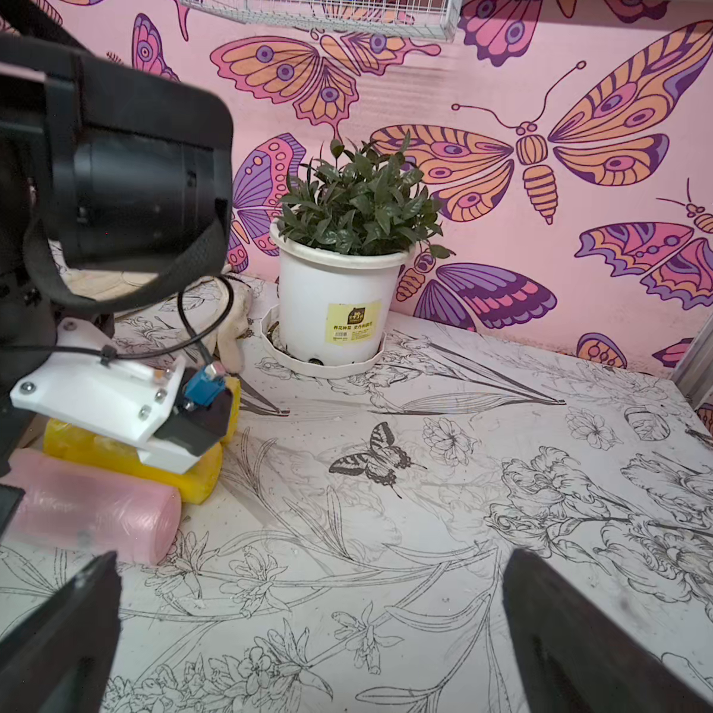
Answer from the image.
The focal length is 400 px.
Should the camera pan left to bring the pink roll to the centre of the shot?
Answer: yes
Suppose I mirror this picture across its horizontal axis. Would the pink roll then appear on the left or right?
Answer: left
